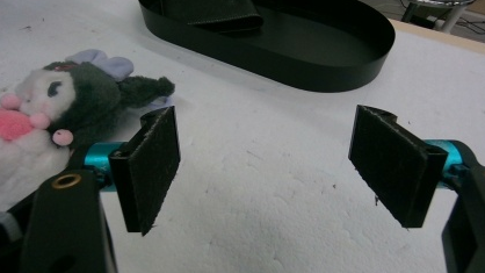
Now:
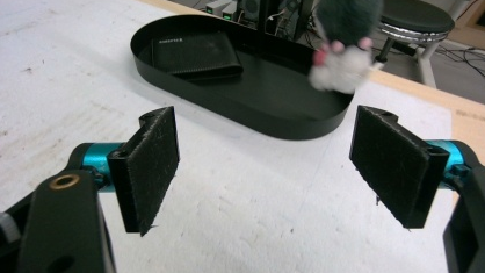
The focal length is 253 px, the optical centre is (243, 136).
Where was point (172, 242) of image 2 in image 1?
[196, 199]
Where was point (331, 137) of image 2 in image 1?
[368, 88]
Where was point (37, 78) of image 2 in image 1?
[37, 36]
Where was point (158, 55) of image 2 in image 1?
[168, 7]
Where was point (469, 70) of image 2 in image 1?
out of view
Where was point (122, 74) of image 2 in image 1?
[129, 30]
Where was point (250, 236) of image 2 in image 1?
[286, 192]
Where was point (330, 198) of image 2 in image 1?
hidden
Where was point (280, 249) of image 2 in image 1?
[322, 205]
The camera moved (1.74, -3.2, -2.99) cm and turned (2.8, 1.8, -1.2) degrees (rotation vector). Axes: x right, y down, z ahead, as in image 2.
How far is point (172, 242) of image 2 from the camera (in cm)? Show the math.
Same point in image 1: (196, 199)
Lens distortion: small
Corrected for the turn = (196, 199) rotated by (-2.8, -1.8, 1.2) degrees = (186, 212)
Parallax in y = 212 - 242 = -30 px
Pixels from centre = 212 - 136 = 76 px
Depth = (focal length * move down - pixels from centre * move ahead) / parallax = (253 * (-3.2) - 76 * (-2.99)) / (-30) = (-809.6 - (-227.24)) / (-30) = -582.36 / (-30) = 19.4 cm
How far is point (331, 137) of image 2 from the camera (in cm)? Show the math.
Same point in image 1: (368, 88)
Lens distortion: small
Corrected for the turn = (368, 88) rotated by (-2.8, -1.8, 1.2) degrees = (358, 104)
Parallax in y = 104 - 137 = -33 px
Pixels from centre = 104 - 136 = -32 px
Depth = (focal length * move down - pixels from centre * move ahead) / parallax = (253 * (-3.2) - (-32) * (-2.99)) / (-33) = (-809.6 - 95.68) / (-33) = -905.28 / (-33) = 27.4 cm
